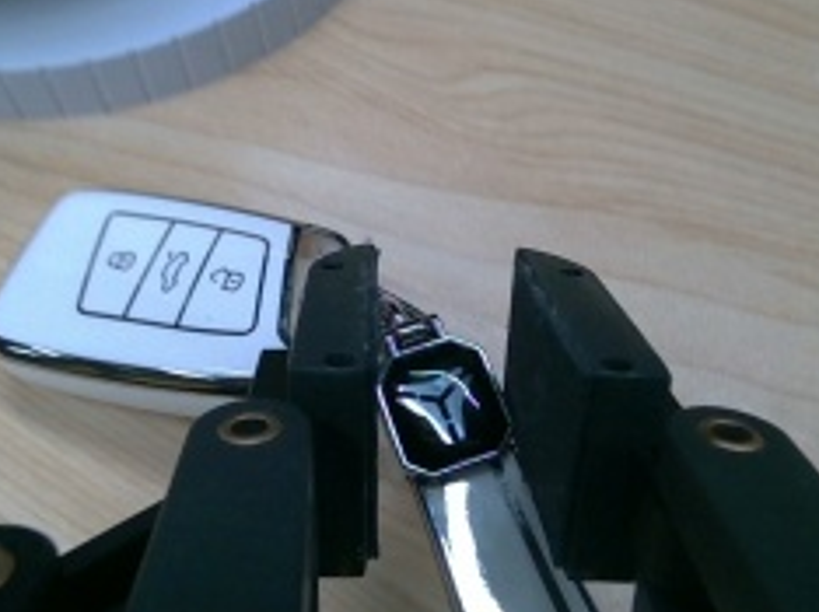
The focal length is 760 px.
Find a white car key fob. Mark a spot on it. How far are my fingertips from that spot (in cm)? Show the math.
Where the fingertips would meet: at (443, 330), depth ≈ 11.2 cm
White car key fob: at (141, 309), depth ≈ 13.4 cm
Forward = object depth - fingertip depth = 13.4 - 11.2 = 2.2 cm
Right of the fingertips ≈ -5.1 cm
Down from the fingertips ≈ -0.2 cm
Total distance = √(forward² + right² + down²) = √(2.2² + (-5.1)² + (-0.2)²) = 5.6 cm
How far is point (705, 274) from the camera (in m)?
0.154
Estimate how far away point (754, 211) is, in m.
0.162
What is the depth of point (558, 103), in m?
0.179
